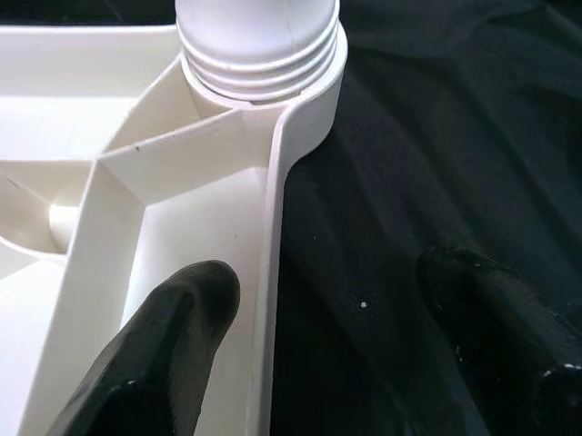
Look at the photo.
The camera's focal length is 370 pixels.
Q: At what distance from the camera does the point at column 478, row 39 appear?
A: It's about 0.165m away.
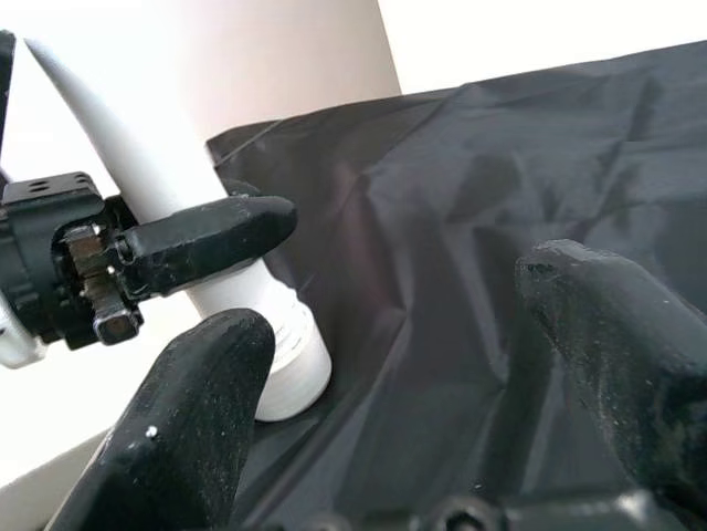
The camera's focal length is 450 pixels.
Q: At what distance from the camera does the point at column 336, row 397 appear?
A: It's about 0.241m away.
